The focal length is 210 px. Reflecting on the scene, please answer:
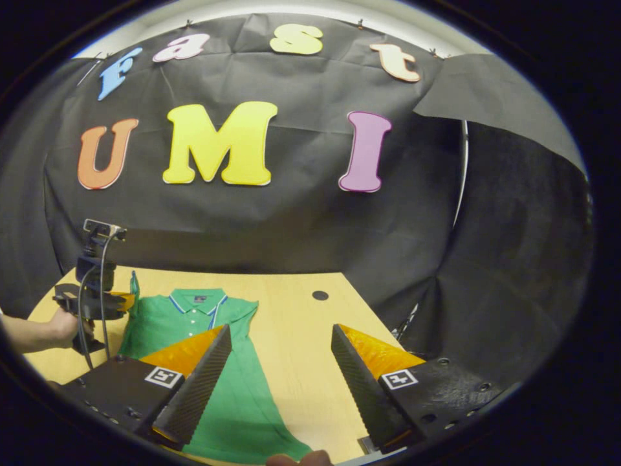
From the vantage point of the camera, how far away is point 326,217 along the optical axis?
0.695 metres

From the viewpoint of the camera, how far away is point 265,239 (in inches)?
26.50

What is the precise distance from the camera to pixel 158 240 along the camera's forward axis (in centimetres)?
56.7

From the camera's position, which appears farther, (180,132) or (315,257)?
(315,257)

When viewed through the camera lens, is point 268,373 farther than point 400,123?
No

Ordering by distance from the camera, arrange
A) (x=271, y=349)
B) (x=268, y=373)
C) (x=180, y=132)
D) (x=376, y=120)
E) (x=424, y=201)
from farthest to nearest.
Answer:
1. (x=424, y=201)
2. (x=376, y=120)
3. (x=180, y=132)
4. (x=271, y=349)
5. (x=268, y=373)

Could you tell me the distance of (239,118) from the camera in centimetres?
52.9

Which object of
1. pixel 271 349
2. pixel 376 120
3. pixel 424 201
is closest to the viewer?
pixel 271 349

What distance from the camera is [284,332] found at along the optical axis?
1.488 ft

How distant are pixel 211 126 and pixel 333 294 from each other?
0.739m

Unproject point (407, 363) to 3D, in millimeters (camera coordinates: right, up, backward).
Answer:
(55, -76, -80)

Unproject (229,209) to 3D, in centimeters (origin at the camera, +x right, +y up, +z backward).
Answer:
(-24.9, 8.5, -60.4)

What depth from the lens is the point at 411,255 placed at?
75.3 cm

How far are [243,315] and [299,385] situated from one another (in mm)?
254

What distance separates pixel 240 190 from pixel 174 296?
16.54 inches

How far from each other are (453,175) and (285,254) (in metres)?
0.769

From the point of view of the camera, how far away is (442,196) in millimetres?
694

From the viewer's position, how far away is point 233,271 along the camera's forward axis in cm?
68.7

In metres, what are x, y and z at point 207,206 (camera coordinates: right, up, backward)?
(-0.319, 0.096, -0.585)

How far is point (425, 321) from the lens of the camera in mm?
741

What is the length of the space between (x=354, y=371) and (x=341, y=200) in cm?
63.1

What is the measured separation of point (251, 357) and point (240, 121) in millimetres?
727
